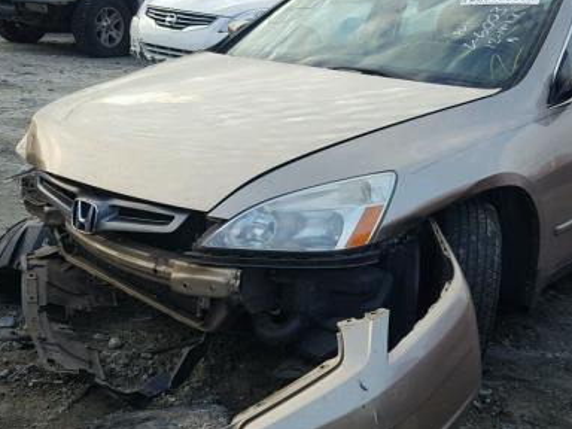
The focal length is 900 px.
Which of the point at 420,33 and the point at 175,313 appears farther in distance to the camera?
the point at 420,33

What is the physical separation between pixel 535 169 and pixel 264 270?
1.16m

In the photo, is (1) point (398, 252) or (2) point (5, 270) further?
(2) point (5, 270)

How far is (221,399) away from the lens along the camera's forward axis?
300 centimetres

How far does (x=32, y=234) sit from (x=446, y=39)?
187 cm

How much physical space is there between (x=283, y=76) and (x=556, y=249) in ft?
4.15

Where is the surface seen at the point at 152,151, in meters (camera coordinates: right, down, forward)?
(-0.42, -0.20, 2.87)

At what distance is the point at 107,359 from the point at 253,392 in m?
0.59

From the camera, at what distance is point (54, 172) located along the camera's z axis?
10.3ft

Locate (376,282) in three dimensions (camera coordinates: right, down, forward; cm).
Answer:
(27, 20, 267)

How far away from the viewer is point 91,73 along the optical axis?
1044 cm

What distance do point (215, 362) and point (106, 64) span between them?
8.76 m

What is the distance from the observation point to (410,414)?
2232 millimetres

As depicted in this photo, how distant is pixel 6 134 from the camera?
23.3 ft

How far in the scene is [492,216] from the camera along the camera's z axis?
3055 millimetres

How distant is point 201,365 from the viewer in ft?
10.5

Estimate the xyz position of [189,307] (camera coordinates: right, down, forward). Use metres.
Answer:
(-0.29, 0.29, 2.80)

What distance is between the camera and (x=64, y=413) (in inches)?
117

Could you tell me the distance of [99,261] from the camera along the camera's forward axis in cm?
309

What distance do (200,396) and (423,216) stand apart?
3.22 ft
